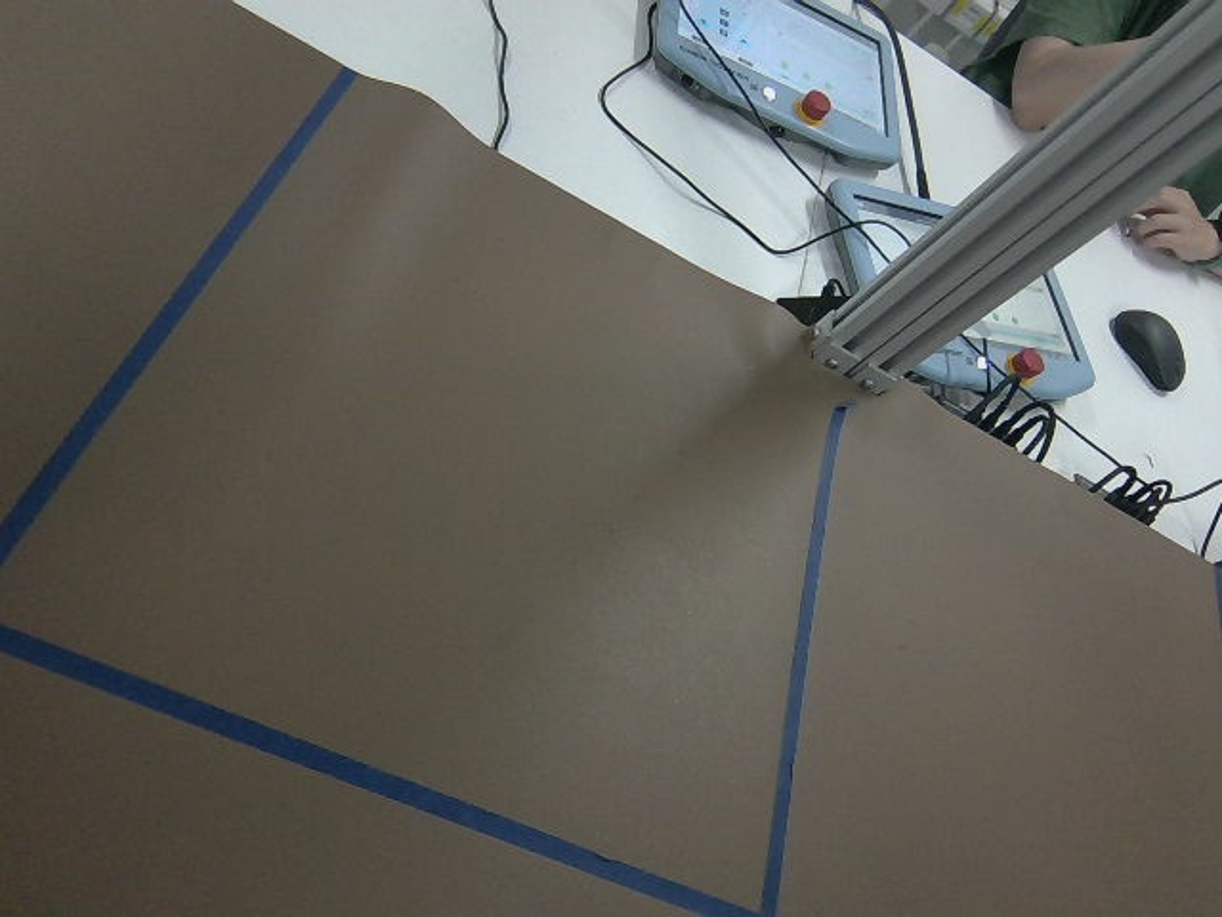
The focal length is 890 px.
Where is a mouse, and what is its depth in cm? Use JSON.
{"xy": [1142, 333], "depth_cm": 103.8}
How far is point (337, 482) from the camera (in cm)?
45.3
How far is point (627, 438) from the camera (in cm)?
54.4
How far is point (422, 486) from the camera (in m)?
0.47
